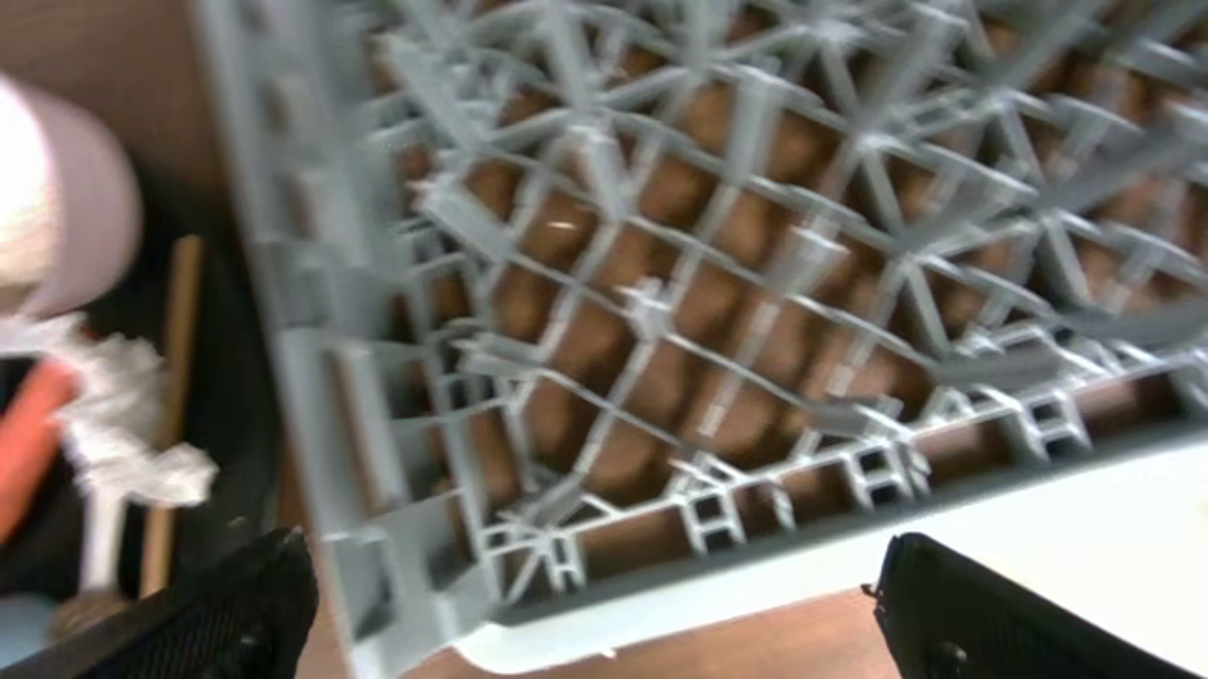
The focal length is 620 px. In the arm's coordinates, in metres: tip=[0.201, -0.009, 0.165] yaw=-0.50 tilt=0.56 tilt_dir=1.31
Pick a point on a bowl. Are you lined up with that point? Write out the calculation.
Bowl: pixel (68, 189)
Spot straight below the gripper: (658, 463)
Gap right in the picture ≈ -0.245 m
Gap up in the picture ≈ 0.115 m
Picture right, in the arm's axes = (cos(yaw), sin(yaw)) = (cos(-0.50), sin(-0.50)) = (0.878, -0.479)
Picture up, in the arm's axes = (-sin(yaw), cos(yaw)) = (0.479, 0.878)
Move = gap right * picture right + gap up * picture up = -0.245 * (0.878, -0.479) + 0.115 * (0.479, 0.878) = (-0.160, 0.218) m
Goal = tip + move = (0.201, -0.009) + (-0.160, 0.218) = (0.041, 0.209) m
Distance to move = sqrt((-0.160)^2 + 0.218^2) = 0.270 m
Lined up (within 0.02 m)? 0.270 >= 0.02, so no
